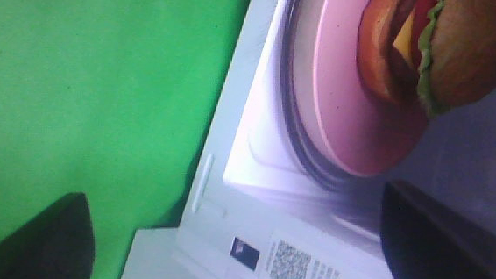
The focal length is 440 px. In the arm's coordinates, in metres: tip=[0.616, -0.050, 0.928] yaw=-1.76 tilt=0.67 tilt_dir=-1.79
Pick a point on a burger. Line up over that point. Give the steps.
Burger: pixel (434, 44)
Spot straight below the gripper: (32, 78)
Gap right in the image ~ 0.220 m
Gap up in the image ~ 0.010 m
Image right, in the arm's axes = (cos(yaw), sin(yaw)) = (cos(-1.76), sin(-1.76)) = (-0.188, -0.982)
Image up, in the arm's axes = (-sin(yaw), cos(yaw)) = (0.982, -0.188)
Move = gap right * image right + gap up * image up = 0.220 * (-0.188, -0.982) + 0.010 * (0.982, -0.188) = (-0.032, -0.218) m
Target = tip + move = (0.616, -0.050) + (-0.032, -0.218) = (0.584, -0.268) m
Length of the move = sqrt((-0.032)**2 + (-0.218)**2) = 0.220 m
Lined up already (within 0.02 m)? 0.220 >= 0.02, so no
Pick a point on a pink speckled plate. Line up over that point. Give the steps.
Pink speckled plate: pixel (364, 134)
Spot straight below the gripper: (32, 78)
Gap right in the image ~ 0.220 m
Gap up in the image ~ -0.072 m
Image right, in the arm's axes = (cos(yaw), sin(yaw)) = (cos(-1.76), sin(-1.76)) = (-0.188, -0.982)
Image up, in the arm's axes = (-sin(yaw), cos(yaw)) = (0.982, -0.188)
Move = gap right * image right + gap up * image up = 0.220 * (-0.188, -0.982) + (-0.072) * (0.982, -0.188) = (-0.112, -0.203) m
Target = tip + move = (0.616, -0.050) + (-0.112, -0.203) = (0.504, -0.253) m
Length of the move = sqrt((-0.112)**2 + (-0.203)**2) = 0.232 m
Lined up already (within 0.02 m)? 0.232 >= 0.02, so no
